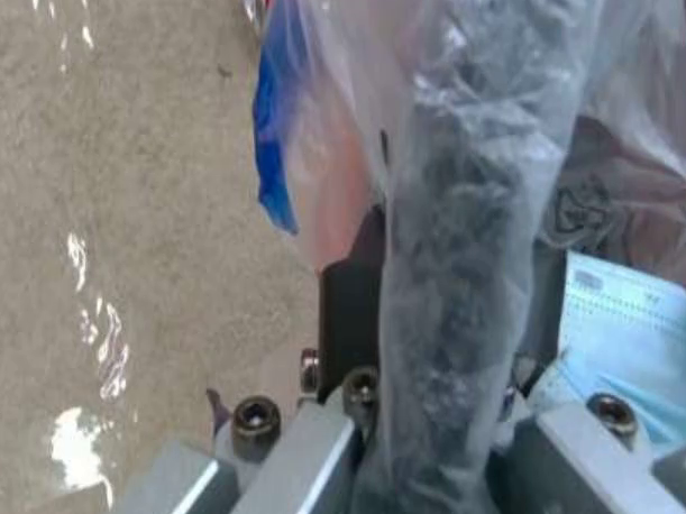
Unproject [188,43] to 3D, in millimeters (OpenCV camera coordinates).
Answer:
(-129, -134, 454)

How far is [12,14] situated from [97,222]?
14.4 centimetres

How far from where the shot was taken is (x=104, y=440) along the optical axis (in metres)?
0.39

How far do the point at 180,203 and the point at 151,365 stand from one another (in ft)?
0.32

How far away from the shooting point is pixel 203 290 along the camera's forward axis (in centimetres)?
42.4

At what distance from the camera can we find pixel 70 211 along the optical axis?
0.41m

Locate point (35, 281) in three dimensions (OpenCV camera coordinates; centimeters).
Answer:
(-22.5, 1.3, 39.9)

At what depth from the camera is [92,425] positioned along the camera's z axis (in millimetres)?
392

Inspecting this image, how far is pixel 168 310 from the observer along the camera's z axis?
1.365ft

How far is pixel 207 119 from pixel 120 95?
69mm

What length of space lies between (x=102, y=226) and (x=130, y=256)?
0.090 feet

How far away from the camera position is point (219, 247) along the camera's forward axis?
1.417 ft

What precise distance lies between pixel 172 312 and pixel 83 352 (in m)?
0.07

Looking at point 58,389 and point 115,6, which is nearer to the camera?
point 58,389

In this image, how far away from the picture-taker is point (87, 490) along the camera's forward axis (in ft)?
1.26

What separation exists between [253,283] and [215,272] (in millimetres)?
30

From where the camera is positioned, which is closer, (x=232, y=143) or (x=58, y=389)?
(x=58, y=389)

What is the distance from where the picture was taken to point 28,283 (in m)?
0.40

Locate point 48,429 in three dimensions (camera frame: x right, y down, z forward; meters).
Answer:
(-0.208, 0.091, 0.386)

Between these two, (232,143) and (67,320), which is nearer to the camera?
(67,320)

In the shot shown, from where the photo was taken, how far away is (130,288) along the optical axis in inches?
16.26
